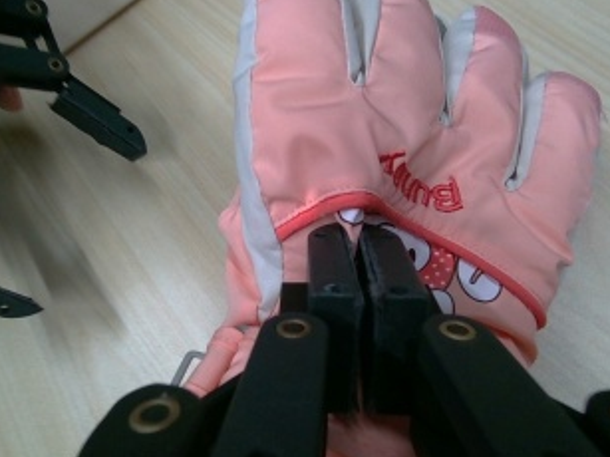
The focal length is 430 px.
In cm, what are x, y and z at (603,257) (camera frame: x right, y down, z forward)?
(11.1, 1.1, 16.0)

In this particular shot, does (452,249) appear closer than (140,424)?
No

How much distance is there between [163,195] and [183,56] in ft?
0.271

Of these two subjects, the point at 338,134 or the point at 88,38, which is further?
the point at 88,38

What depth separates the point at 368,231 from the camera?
0.098m

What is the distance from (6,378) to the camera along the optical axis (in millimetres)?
187

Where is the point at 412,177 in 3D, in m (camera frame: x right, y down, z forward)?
(0.027, -0.013, 0.107)

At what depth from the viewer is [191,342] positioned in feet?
0.582

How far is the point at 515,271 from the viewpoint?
0.098 metres

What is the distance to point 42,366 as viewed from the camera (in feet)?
0.611

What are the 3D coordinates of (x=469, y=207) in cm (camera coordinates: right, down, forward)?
(4.0, -0.5, 10.4)

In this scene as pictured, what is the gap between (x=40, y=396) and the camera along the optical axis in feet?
0.596

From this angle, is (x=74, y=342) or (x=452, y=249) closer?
(x=452, y=249)

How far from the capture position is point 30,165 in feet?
0.746

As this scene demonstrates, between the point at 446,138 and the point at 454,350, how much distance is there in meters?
0.065

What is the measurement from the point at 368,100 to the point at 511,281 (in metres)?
0.053

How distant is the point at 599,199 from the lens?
16.7cm

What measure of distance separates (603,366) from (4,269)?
0.840 feet

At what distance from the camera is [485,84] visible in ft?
0.376

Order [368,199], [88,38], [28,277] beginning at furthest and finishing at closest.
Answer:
[88,38] → [28,277] → [368,199]

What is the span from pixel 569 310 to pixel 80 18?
29.0 cm

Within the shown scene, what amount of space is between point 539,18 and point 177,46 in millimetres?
183

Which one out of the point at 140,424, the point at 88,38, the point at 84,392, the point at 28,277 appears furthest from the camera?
the point at 88,38
